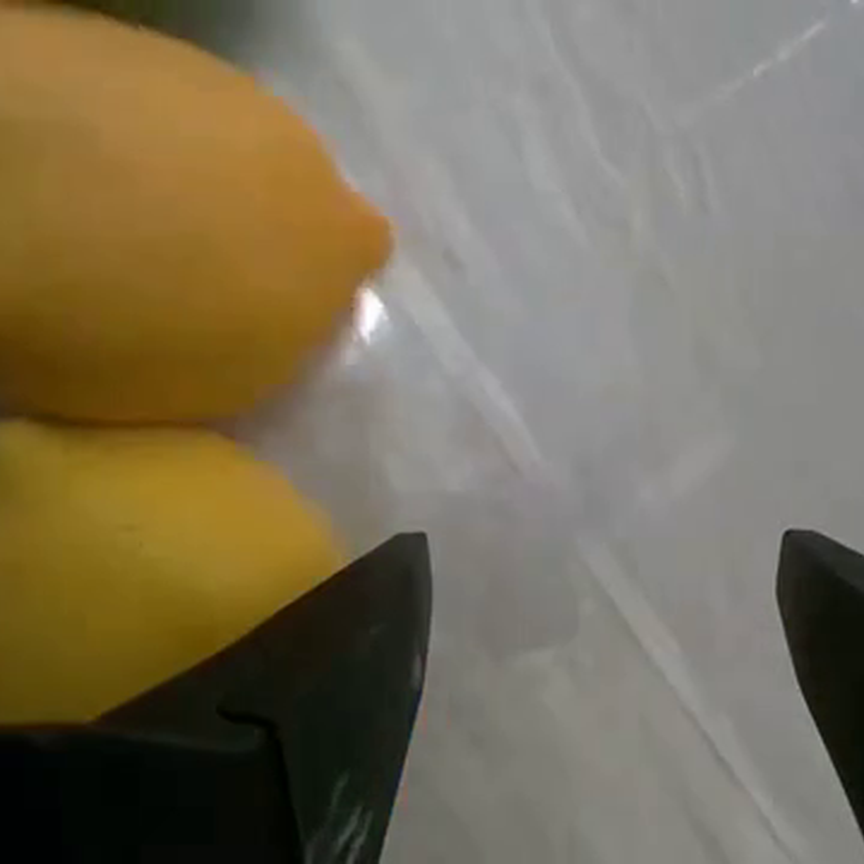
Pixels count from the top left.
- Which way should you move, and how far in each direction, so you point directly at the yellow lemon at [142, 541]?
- Shift 0.058 m left and 0.009 m up.
